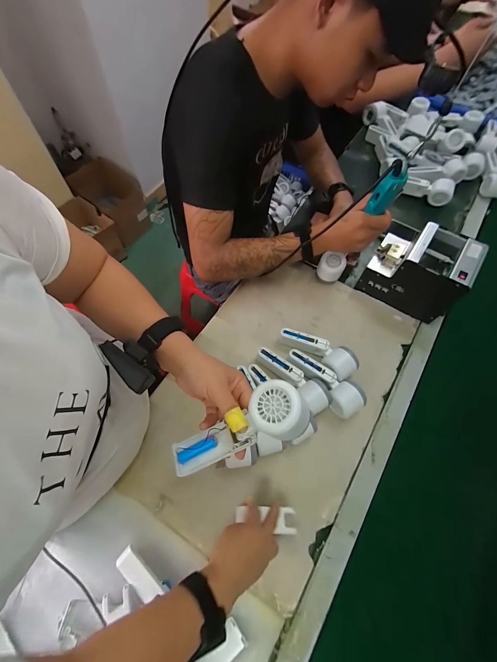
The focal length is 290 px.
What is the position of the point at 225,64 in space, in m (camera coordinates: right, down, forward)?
(-0.041, -0.456, 0.493)

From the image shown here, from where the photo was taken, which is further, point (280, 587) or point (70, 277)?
point (280, 587)

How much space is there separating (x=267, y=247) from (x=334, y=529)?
532 mm

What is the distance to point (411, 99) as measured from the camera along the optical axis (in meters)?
0.93

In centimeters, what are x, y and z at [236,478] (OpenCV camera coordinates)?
(-2.4, 27.1, 52.9)

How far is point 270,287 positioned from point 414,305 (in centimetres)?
31.6

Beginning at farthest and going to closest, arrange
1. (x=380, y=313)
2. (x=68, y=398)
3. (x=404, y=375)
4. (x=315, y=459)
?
(x=380, y=313) > (x=404, y=375) > (x=315, y=459) > (x=68, y=398)

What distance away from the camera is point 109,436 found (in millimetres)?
378

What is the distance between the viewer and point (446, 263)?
59.6 centimetres

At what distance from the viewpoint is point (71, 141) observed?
4.432ft

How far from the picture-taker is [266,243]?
60.3 cm

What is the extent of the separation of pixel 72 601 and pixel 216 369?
1.422 ft

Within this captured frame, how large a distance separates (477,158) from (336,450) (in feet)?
2.91

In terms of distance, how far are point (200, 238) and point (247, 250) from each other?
101 millimetres

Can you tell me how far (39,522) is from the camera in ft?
0.70

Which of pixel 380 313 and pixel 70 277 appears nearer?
pixel 70 277

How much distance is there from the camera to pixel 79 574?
16.81 inches

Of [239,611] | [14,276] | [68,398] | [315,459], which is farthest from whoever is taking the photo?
[315,459]

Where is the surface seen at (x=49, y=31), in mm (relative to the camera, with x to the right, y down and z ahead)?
(-754, -1136, 1062)

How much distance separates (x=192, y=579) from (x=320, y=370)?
0.39 m

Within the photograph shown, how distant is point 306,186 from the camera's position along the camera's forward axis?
54.09 inches

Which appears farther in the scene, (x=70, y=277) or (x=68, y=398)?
(x=70, y=277)

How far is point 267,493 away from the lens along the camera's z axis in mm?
512
